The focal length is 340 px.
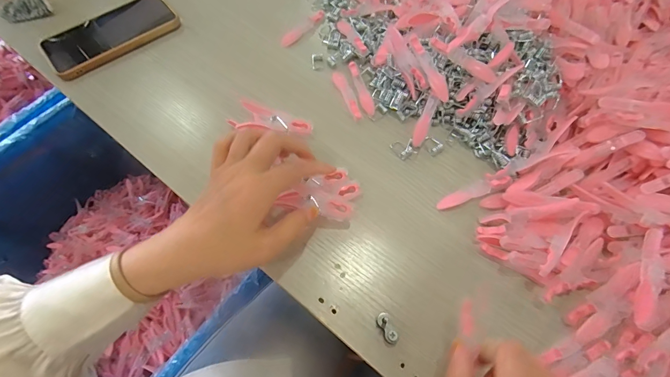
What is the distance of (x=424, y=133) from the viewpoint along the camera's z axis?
358mm

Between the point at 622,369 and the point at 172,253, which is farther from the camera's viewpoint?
the point at 622,369

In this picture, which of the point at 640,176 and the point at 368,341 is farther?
the point at 640,176

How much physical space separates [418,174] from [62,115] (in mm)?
893

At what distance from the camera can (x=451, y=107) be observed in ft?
1.217

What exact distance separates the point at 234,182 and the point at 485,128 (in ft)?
0.872

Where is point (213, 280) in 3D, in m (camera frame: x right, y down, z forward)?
(-0.272, 0.207, 0.756)

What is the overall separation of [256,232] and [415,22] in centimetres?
30.3

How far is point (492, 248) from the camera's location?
0.309 m

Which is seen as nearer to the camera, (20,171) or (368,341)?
(368,341)

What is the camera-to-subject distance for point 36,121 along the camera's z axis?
784mm

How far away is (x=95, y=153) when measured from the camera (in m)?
0.900

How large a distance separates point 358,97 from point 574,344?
306mm

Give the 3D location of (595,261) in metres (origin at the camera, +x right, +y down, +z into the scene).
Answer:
(0.226, 0.063, 0.294)

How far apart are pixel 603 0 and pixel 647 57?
8.8cm

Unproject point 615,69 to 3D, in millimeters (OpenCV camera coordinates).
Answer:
(307, -131, 371)

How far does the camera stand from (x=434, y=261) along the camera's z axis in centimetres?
30.9

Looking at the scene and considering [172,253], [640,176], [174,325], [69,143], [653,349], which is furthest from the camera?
[69,143]

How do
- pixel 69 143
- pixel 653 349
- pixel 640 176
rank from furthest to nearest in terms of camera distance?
1. pixel 69 143
2. pixel 640 176
3. pixel 653 349

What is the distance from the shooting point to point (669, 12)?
1.392 ft

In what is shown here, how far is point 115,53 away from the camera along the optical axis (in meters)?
0.414

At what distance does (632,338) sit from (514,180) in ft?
0.519

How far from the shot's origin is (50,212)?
0.872 metres
